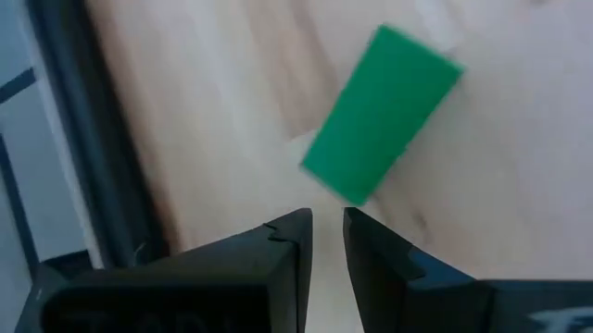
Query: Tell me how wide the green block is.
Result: 2.9 cm wide.
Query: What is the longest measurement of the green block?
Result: around 5.8 cm
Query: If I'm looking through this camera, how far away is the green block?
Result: 10.3 cm.
